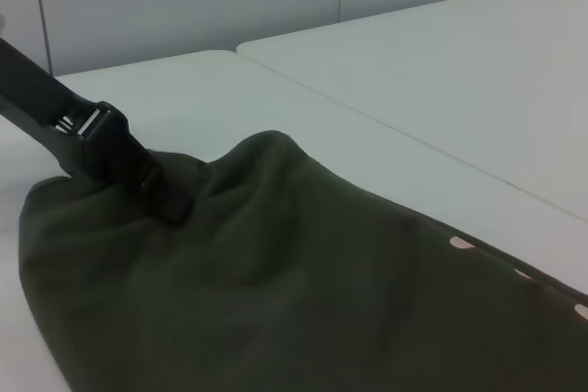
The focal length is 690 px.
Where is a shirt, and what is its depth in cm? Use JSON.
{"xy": [315, 302], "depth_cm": 36.7}
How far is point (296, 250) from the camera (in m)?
0.414
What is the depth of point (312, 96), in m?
0.674
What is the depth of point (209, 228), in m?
0.436
